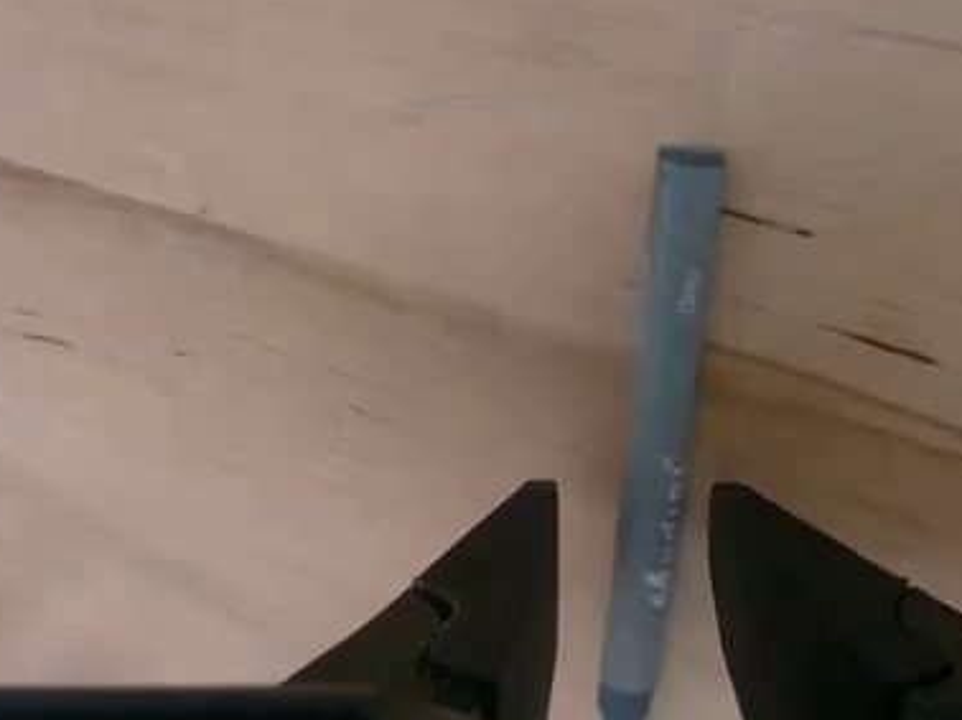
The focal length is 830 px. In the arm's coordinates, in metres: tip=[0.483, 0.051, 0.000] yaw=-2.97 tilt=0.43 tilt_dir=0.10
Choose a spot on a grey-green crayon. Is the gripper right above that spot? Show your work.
Grey-green crayon: at (660, 441)
Where the gripper would land: (645, 512)
Gap right in the picture ≈ 0.001 m
Gap up in the picture ≈ 0.010 m
Picture right, in the arm's axes = (cos(yaw), sin(yaw)) = (cos(-2.97), sin(-2.97)) = (-0.985, -0.171)
Picture up, in the arm's axes = (-sin(yaw), cos(yaw)) = (0.171, -0.985)
Move = gap right · picture right + gap up · picture up = 0.001 · (-0.985, -0.171) + 0.010 · (0.171, -0.985) = (0.001, -0.010) m
New position = tip + move = (0.483, 0.051) + (0.001, -0.010) = (0.484, 0.041) m
Length of the move = √(0.001² + (-0.010)²) = 0.010 m
Lined up (within 0.02 m)? 0.010 < 0.02, so yes
